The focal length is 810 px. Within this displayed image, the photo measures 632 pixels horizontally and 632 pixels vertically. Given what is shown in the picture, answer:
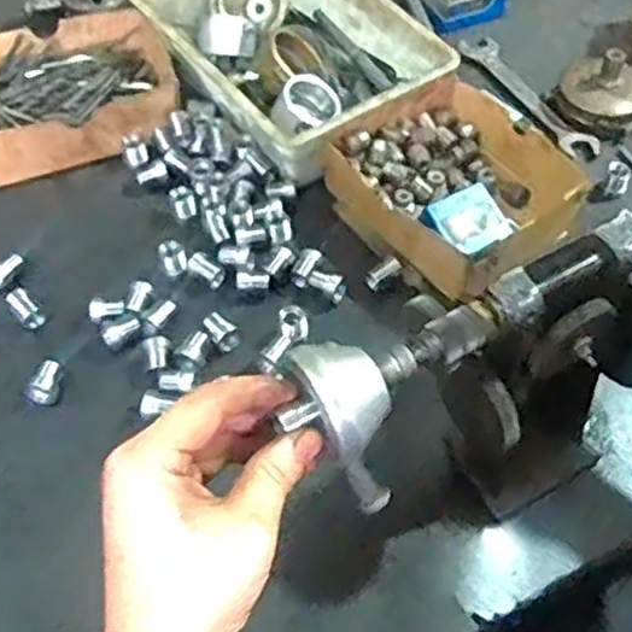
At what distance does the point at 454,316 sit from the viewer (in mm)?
359

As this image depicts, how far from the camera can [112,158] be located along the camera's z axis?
2.194 ft

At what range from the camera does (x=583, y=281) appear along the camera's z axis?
38.8cm

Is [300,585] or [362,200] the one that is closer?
[300,585]

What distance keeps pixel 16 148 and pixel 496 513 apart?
0.444 metres

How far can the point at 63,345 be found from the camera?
563 millimetres

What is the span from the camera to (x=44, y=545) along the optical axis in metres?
0.471

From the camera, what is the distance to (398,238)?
58.9 cm

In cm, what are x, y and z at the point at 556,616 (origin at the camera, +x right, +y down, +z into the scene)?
(18.0, 22.5, 59.6)

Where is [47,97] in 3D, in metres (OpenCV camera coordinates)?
(-0.222, -0.181, 0.679)

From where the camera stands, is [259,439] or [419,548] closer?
[259,439]

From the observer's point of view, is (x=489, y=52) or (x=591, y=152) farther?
(x=489, y=52)

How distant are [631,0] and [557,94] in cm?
19.3

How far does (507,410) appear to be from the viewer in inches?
15.67

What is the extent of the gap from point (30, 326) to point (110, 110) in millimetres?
189

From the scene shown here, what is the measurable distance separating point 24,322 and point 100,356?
61mm

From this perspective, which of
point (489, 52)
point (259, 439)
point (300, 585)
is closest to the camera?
point (259, 439)

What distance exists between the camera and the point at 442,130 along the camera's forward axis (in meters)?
0.646

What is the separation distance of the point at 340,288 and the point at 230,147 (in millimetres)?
164

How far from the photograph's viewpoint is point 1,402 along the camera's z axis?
0.538 metres

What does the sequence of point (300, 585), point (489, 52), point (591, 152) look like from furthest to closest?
point (489, 52)
point (591, 152)
point (300, 585)

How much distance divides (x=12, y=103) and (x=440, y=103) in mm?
349

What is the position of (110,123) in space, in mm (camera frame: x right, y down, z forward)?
(-163, -153, 649)
